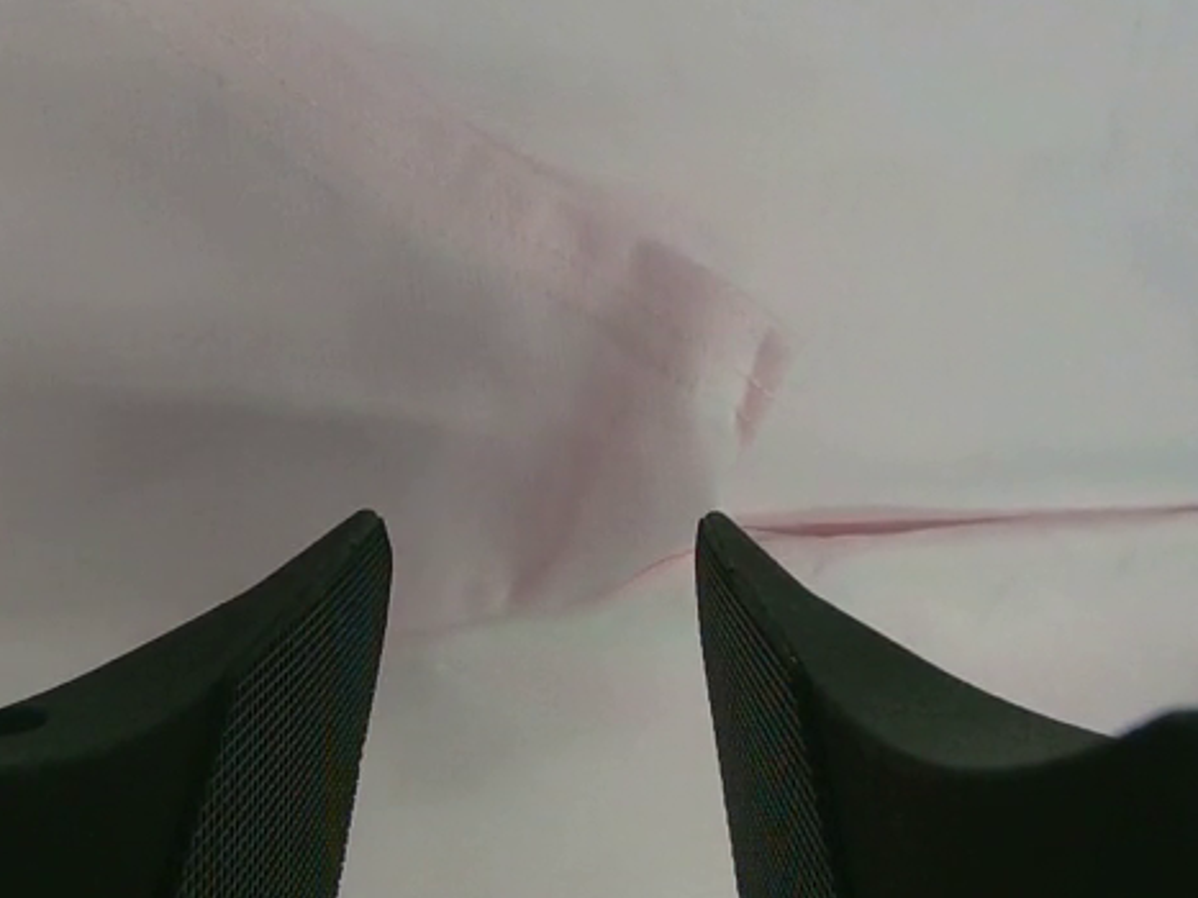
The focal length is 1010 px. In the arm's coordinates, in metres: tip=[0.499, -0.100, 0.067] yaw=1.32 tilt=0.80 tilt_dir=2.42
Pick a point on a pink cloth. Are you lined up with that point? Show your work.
Pink cloth: pixel (137, 286)
Going straight down, the gripper lands at: (442, 468)
Offset right in the image: about -0.051 m
Offset up in the image: about 0.035 m
Image right, in the arm's axes = (cos(yaw), sin(yaw)) = (cos(1.32), sin(1.32)) = (0.248, 0.969)
Image up, in the arm's axes = (-sin(yaw), cos(yaw)) = (-0.969, 0.248)
Move = offset right * image right + offset up * image up = -0.051 * (0.248, 0.969) + 0.035 * (-0.969, 0.248) = (-0.047, -0.041) m
Goal = tip + move = (0.499, -0.100) + (-0.047, -0.041) = (0.452, -0.141) m
Length of the move = sqrt((-0.047)^2 + (-0.041)^2) = 0.062 m
Lined up (within 0.02 m)? 0.062 >= 0.02, so no
